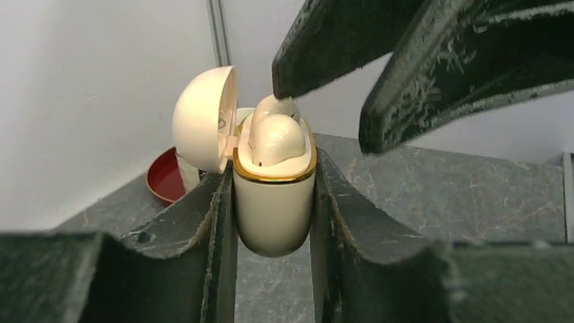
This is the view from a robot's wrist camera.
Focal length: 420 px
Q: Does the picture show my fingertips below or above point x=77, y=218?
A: above
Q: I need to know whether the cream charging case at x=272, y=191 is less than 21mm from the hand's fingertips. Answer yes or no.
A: no
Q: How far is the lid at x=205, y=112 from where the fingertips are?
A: around 41mm
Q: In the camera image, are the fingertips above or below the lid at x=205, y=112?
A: below
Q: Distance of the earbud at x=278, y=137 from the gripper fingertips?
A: around 35mm
